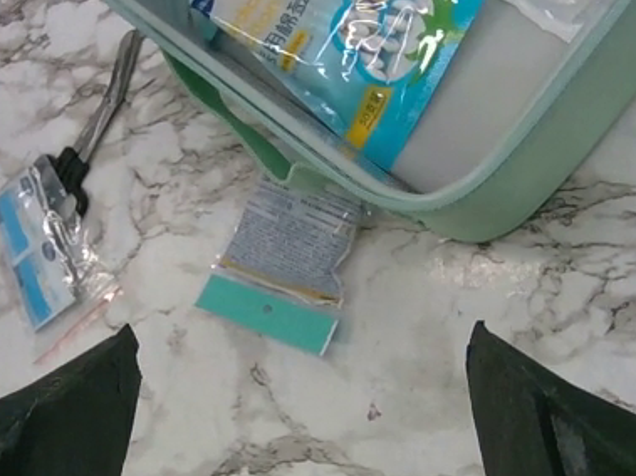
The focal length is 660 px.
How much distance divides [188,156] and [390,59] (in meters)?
0.146

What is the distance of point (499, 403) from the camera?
0.397 feet

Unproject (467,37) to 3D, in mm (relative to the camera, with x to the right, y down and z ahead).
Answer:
(70, -94, 309)

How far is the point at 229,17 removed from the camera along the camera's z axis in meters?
0.339

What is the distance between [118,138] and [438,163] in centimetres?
22.3

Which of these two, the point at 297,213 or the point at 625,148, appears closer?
the point at 625,148

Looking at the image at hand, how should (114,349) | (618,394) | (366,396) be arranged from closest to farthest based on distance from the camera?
(114,349)
(618,394)
(366,396)

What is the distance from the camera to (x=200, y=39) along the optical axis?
0.383 m

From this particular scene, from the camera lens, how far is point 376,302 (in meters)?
0.323

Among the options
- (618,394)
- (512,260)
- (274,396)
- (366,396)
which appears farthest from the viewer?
(274,396)

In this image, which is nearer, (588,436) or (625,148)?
(588,436)

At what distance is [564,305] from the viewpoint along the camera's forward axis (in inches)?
10.99

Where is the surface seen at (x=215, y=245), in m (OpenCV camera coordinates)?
(-0.058, 0.004, 0.378)

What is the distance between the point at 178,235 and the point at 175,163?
4.5cm

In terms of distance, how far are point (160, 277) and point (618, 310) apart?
25.3 centimetres

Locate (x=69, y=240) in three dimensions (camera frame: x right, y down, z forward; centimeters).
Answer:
(-16.3, 0.2, 43.4)

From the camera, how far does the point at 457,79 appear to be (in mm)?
311

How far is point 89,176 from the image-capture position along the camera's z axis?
1.438 feet

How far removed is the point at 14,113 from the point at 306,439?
13.03 inches

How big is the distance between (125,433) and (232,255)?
0.702 feet

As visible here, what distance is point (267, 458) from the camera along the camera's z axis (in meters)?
0.341

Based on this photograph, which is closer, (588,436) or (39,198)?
(588,436)

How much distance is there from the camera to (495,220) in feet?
0.865
